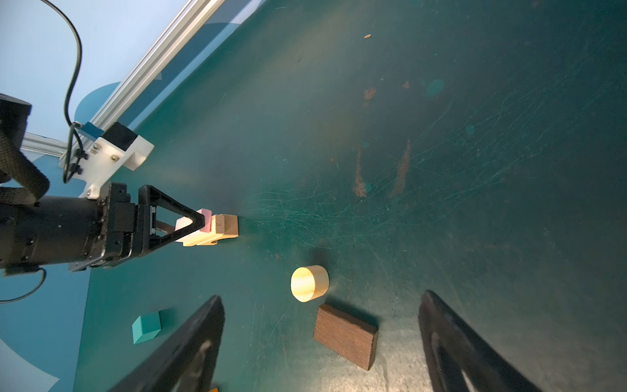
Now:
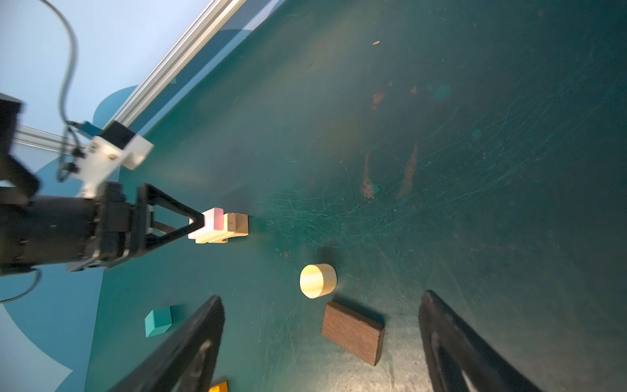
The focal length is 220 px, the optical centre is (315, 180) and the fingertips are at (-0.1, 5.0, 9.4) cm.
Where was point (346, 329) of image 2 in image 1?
[339, 332]
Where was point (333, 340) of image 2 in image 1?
[326, 344]
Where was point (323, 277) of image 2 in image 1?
[315, 280]
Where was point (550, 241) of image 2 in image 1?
[545, 240]
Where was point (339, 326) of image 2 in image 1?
[332, 330]
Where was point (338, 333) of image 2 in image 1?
[331, 336]
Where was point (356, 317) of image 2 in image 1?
[348, 320]
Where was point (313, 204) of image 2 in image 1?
[305, 204]
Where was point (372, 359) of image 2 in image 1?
[365, 363]
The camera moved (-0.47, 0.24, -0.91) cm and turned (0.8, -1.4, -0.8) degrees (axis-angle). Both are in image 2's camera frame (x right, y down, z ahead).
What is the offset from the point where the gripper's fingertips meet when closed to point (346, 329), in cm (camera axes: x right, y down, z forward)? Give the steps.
Match in image 1: (339, 332)
Lens distortion: small
Corrected for the turn = (339, 332) rotated by (-0.8, 1.4, 0.8) degrees = (343, 337)
Parallax in y = 337 − 329 = 8 px, too small to triangulate
Depth ≈ 21.7 cm
Right of the camera ≈ 3.1 cm
Down from the camera ≈ 13.8 cm
From the fingertips = (right, down, depth) − fingertips = (3.1, 13.8, 21.7) − (-0.1, 5.0, 9.4) = (3.2, 8.8, 12.3) cm
Would closing now pinch that exact spot? no
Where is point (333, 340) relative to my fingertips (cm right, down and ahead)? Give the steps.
Match in image 1: (326, 344)
Lens distortion: small
Corrected for the turn = (326, 344) rotated by (-0.8, 1.4, 0.8) degrees = (329, 349)
Parallax in y = 349 − 340 = 9 px, too small to triangulate
Depth ≈ 22.2 cm
Right of the camera ≈ 1.9 cm
Down from the camera ≈ 15.2 cm
From the fingertips = (right, down, depth) − fingertips = (1.9, 15.2, 22.2) − (-0.1, 5.0, 9.4) = (2.0, 10.2, 12.8) cm
Would closing now pinch that exact spot? no
